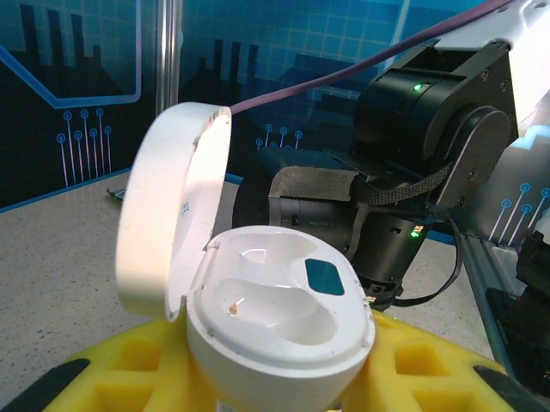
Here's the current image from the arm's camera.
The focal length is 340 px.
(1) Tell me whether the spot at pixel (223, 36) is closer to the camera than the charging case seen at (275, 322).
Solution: no
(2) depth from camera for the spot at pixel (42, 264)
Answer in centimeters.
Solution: 41.3 centimeters
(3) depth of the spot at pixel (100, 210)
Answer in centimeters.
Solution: 56.1 centimeters
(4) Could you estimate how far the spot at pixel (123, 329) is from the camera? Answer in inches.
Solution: 13.5 inches
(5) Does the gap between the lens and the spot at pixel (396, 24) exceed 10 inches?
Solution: yes
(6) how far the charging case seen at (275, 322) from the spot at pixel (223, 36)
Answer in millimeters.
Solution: 796 millimeters
